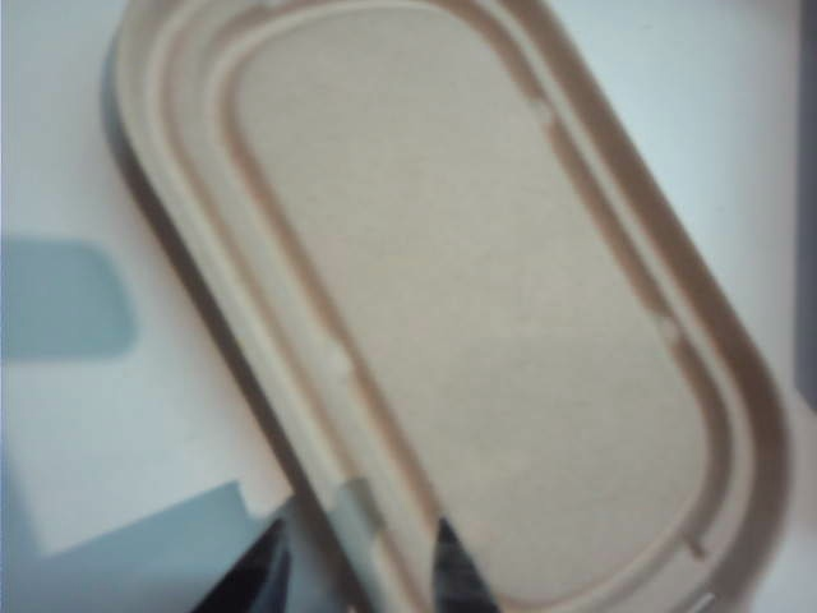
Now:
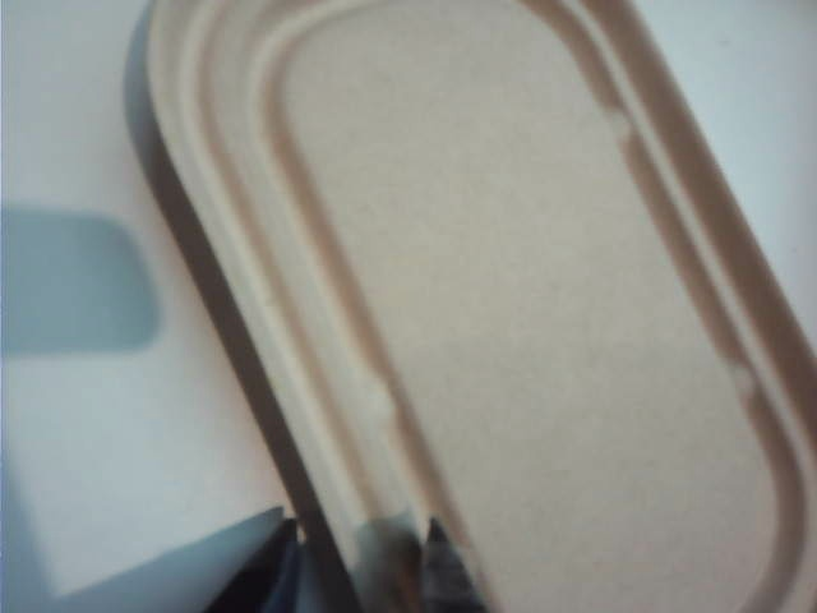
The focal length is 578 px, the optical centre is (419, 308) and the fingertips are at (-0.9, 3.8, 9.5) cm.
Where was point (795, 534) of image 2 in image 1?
[723, 460]
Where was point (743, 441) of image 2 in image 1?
[672, 383]
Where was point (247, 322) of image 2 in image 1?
[217, 298]
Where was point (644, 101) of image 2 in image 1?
[564, 89]
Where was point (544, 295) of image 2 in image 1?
[482, 261]
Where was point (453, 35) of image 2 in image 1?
[383, 44]
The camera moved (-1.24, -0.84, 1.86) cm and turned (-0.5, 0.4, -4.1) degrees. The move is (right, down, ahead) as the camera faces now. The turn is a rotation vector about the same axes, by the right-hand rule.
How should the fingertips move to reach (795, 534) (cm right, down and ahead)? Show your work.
Match in image 1: (723, 460)
Lens distortion: small
Without the rotation = (723, 460) rotated by (0.5, -0.4, 4.1) degrees = (706, 475)
Shift in x = 706 - 795 = -89 px
Pixels from centre = 706 - 419 = 287 px
Depth = (focal length * move right - pixels from centre * move ahead) / shift = (578 * (-1.24) - 287 * 1.86) / (-89) = (-716.72 - 533.82) / (-89) = -1250.54 / (-89) = 14.1 cm
Right of the camera = (x - centre x) * depth / focal length = (795 - 419) * 14.1 / 578 = 9.2 cm
Down from the camera = (y - centre y) * depth / focal length = (534 - 308) * 14.1 / 578 = 5.5 cm
Offset = (right, down, depth) - fingertips = (9.2, 5.5, 14.1) - (-0.9, 3.8, 9.5) = (10.1, 1.7, 4.6) cm
Would closing now pinch that exact spot? no
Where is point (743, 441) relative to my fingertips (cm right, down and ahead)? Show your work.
Match in image 1: (672, 383)
Lens distortion: small
Without the rotation = (672, 383) rotated by (0.5, -0.4, 4.1) degrees = (661, 395)
Shift in x = 661 - 743 = -82 px
Pixels from centre = 661 - 419 = 242 px
Depth = (focal length * move right - pixels from centre * move ahead) / shift = (578 * (-1.24) - 242 * 1.86) / (-82) = (-716.72 - 450.12) / (-82) = -1166.84 / (-82) = 14.2 cm
Right of the camera = (x - centre x) * depth / focal length = (743 - 419) * 14.2 / 578 = 8.0 cm
Down from the camera = (y - centre y) * depth / focal length = (441 - 308) * 14.2 / 578 = 3.3 cm
Offset = (right, down, depth) - fingertips = (8.0, 3.3, 14.2) - (-0.9, 3.8, 9.5) = (8.9, -0.5, 4.7) cm
Would closing now pinch that exact spot? no
